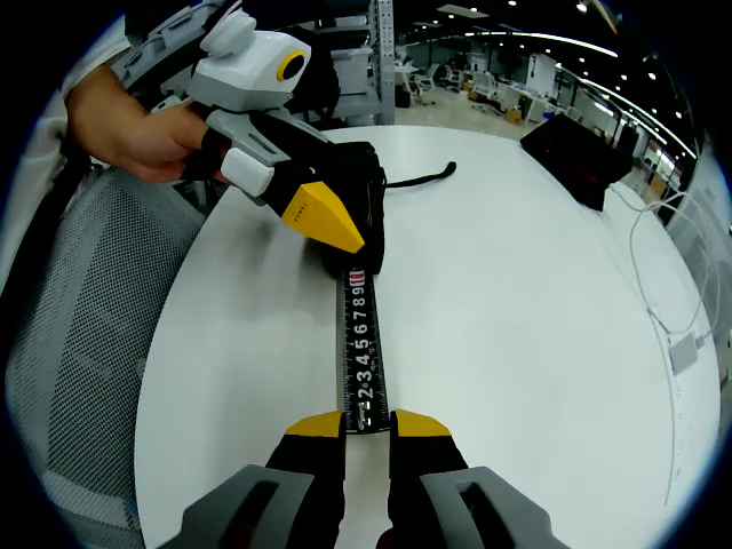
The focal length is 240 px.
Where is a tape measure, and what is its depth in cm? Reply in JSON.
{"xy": [364, 403], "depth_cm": 11.2}
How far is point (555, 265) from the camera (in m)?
0.189
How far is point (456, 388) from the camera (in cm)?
13.7
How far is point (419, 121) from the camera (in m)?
2.166
